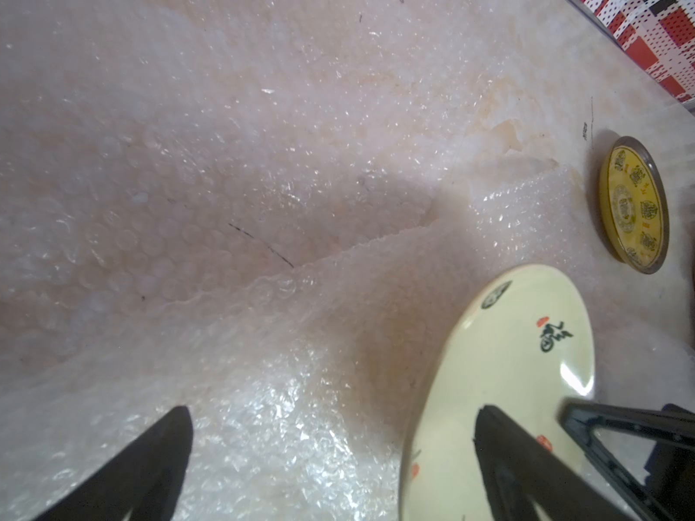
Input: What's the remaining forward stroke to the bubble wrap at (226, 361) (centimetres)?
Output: About 4.9 centimetres
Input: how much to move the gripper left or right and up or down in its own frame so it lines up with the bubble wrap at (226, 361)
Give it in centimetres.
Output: Left 5.4 centimetres / down 2.4 centimetres
